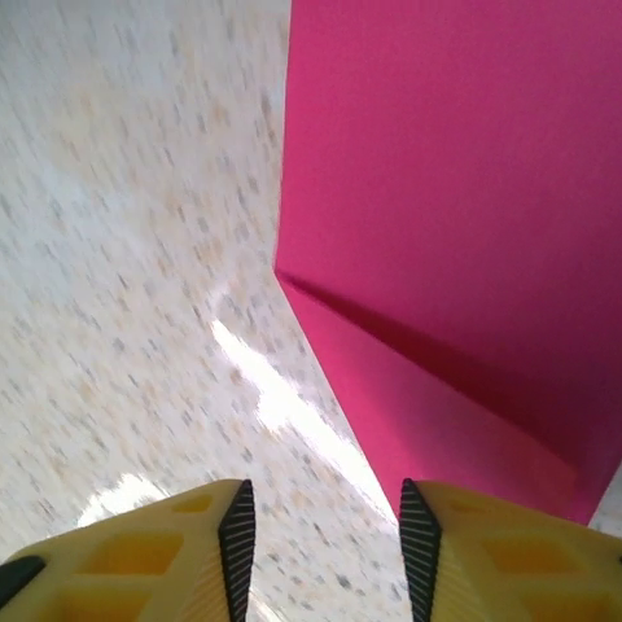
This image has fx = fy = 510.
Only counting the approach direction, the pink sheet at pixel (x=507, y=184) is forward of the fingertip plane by 4 cm.
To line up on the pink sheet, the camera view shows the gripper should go up.
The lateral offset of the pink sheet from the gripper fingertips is 4 cm to the right.
